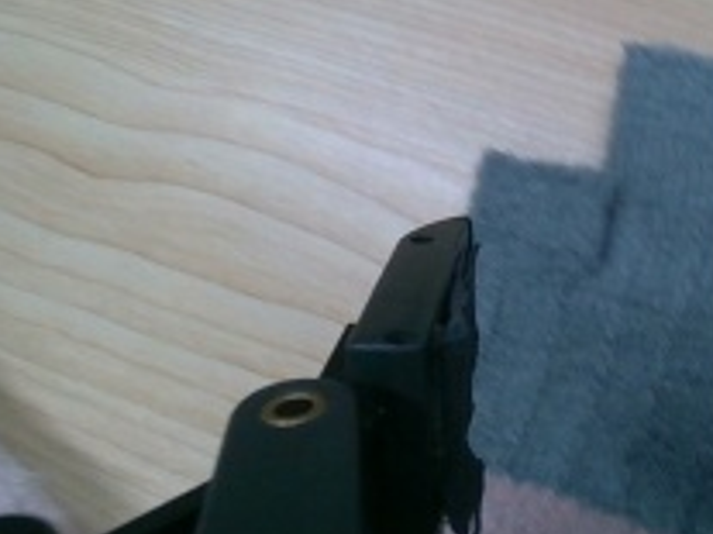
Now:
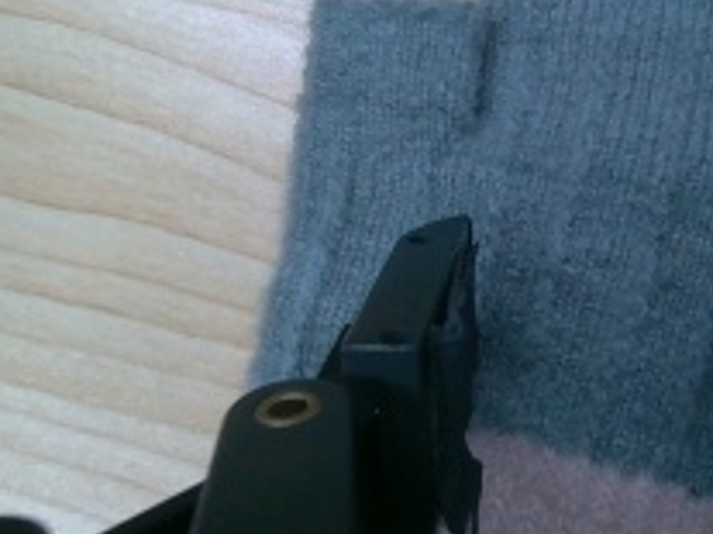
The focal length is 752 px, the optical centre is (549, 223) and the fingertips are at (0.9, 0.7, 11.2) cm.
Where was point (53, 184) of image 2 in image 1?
[259, 279]
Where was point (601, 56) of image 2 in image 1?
[698, 222]
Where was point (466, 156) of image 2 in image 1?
[590, 291]
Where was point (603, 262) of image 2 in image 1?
[694, 380]
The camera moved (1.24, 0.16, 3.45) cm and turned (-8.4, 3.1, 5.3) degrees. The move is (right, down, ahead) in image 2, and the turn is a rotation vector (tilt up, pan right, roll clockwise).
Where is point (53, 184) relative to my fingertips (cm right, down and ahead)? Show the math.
Match in image 1: (259, 279)
Lens distortion: small
Without the rotation = (259, 279) rotated by (8.4, -3.1, -5.3) degrees = (214, 198)
Shift in x = 214 - 53 = 161 px
Pixels from centre = 214 - 549 = -335 px
Depth = (focal length × move right - pixels from centre × move ahead) / shift = (752 × 1.24 - (-335) × 3.45) / 161 = (932.48 - (-1155.75)) / 161 = 2088.23 / 161 = 13.0 cm
Right of the camera = (x - centre x) × depth / focal length = (53 - 549) × 13.0 / 752 = -8.6 cm
Down from the camera = (y - centre y) × depth / focal length = (184 - 223) × 13.0 / 752 = -0.7 cm
Offset = (right, down, depth) - fingertips = (-8.6, -0.7, 13.0) - (0.9, 0.7, 11.2) = (-9.5, -1.4, 1.8) cm
Is that point where the fingertips would close? no
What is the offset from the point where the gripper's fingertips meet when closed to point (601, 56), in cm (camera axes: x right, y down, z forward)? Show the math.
Match in image 1: (698, 222)
Lens distortion: small
Without the rotation = (698, 222) rotated by (8.4, -3.1, -5.3) degrees = (652, 100)
Shift in x = 652 - 601 = 51 px
Pixels from centre = 652 - 549 = 103 px
Depth = (focal length × move right - pixels from centre × move ahead) / shift = (752 × 1.24 - 103 × 3.45) / 51 = (932.48 - 355.35) / 51 = 577.13 / 51 = 11.3 cm
Right of the camera = (x - centre x) × depth / focal length = (601 - 549) × 11.3 / 752 = 0.8 cm
Down from the camera = (y - centre y) × depth / focal length = (56 - 223) × 11.3 / 752 = -2.5 cm
Offset = (right, down, depth) - fingertips = (0.8, -2.5, 11.3) - (0.9, 0.7, 11.2) = (-0.1, -3.2, 0.1) cm
Is that point where the fingertips would close? no
